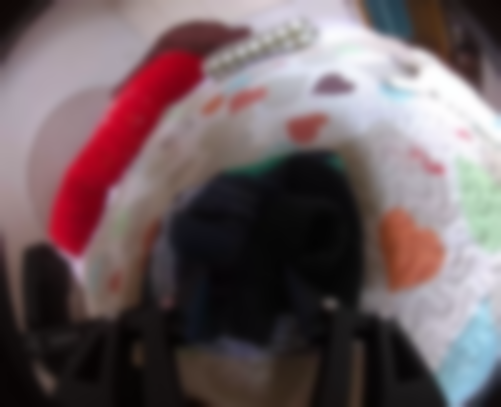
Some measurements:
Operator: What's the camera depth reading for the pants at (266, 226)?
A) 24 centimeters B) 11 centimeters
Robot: B)
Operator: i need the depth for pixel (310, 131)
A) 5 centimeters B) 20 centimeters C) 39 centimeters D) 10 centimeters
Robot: B)
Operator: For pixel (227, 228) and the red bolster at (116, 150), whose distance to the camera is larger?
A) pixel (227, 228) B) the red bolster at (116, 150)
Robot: B)
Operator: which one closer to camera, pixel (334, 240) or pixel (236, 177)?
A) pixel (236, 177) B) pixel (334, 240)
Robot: B)
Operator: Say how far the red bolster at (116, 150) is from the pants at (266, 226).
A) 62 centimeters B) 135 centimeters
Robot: A)
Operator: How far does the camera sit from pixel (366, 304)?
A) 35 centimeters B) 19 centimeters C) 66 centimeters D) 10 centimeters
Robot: D)
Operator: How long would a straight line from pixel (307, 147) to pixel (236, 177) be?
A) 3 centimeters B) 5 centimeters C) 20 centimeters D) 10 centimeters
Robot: D)
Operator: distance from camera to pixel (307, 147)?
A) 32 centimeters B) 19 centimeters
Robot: B)
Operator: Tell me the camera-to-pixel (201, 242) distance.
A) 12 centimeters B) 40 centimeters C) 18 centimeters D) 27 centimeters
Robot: A)
